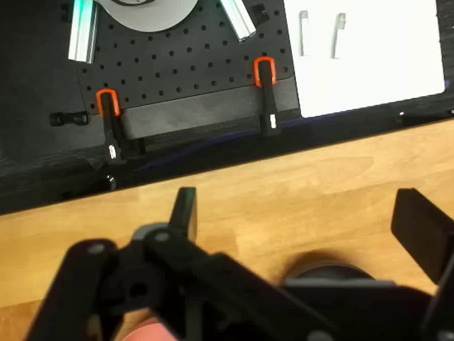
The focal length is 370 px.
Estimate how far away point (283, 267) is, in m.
0.579
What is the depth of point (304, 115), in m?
0.543
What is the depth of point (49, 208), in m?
0.589
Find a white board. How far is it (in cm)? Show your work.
Pixel: (370, 45)
Edge pixels: (292, 49), (438, 30)
Size in pixels = sqrt((438 - 292)^2 + (49 - 30)^2) = 147 px
True size: about 20.5 cm
Distance = focal length * true size / size in pixels = 370 * 20.5 / 147 = 51.6 cm
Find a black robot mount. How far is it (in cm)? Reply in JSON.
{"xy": [185, 65], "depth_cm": 53.6}
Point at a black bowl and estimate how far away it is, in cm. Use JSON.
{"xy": [330, 272], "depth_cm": 54.4}
